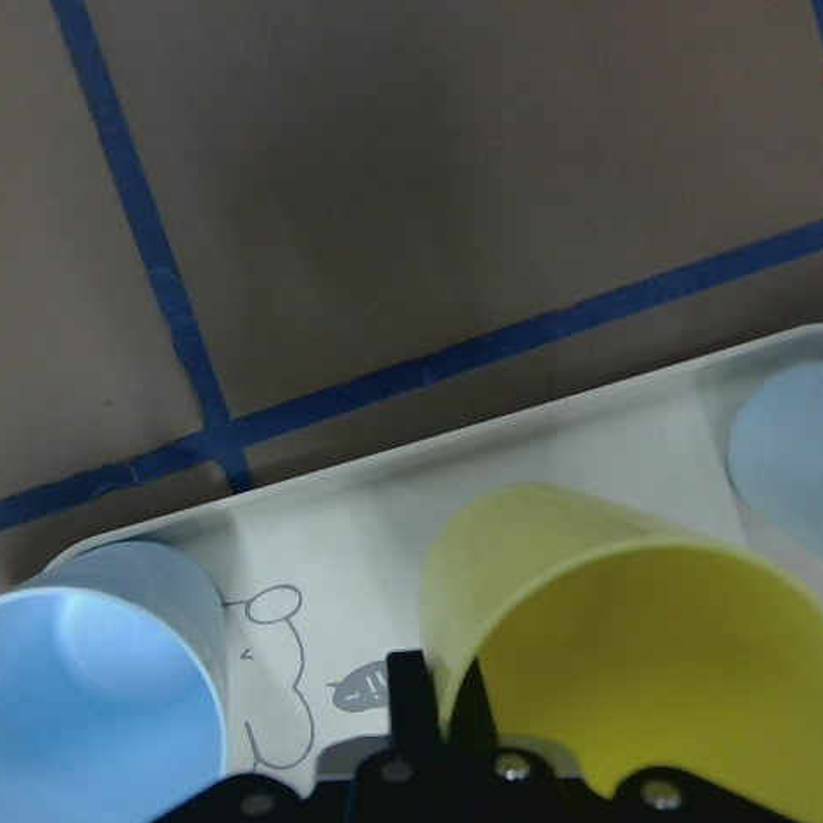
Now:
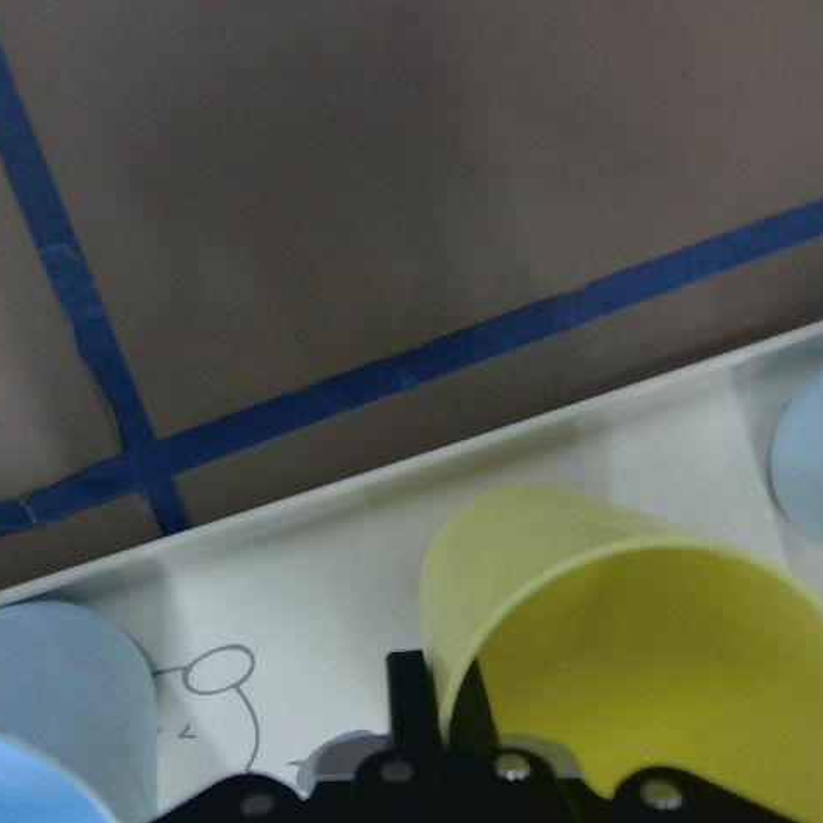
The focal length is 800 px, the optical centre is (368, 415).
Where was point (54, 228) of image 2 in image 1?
[159, 255]
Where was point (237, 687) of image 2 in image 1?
[287, 619]
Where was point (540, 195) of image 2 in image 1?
[537, 233]
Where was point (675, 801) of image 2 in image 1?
on the gripper
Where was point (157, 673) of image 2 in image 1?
[226, 605]
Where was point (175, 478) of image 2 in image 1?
[244, 450]
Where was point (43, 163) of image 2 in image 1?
[154, 206]
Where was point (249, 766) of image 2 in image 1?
[295, 685]
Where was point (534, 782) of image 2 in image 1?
on the gripper
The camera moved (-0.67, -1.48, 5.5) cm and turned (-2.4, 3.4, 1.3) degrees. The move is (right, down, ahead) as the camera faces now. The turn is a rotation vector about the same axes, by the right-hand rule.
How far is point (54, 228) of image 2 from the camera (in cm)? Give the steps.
Match in image 1: (159, 255)
Lens distortion: small
Corrected for the turn = (159, 255) rotated by (2.4, -3.4, -1.3) degrees = (101, 222)
Shift in x = 101 - 54 = 47 px
Pixels from centre = 101 - 368 = -267 px
Depth = (focal length × move right - pixels from centre × move ahead) / shift = (800 × (-0.67) - (-267) × 5.5) / 47 = (-536 - (-1468.5)) / 47 = 932.5 / 47 = 19.8 cm
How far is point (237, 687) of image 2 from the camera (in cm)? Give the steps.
Match in image 1: (287, 619)
Lens distortion: small
Corrected for the turn = (287, 619) rotated by (2.4, -3.4, -1.3) degrees = (244, 587)
Shift in y = 587 - 687 = -100 px
Pixels from centre = 587 - 415 = 172 px
Depth = (focal length × move down - pixels from centre × move ahead) / shift = (800 × (-1.48) - 172 × 5.5) / (-100) = (-1184 - 946) / (-100) = -2130 / (-100) = 21.3 cm
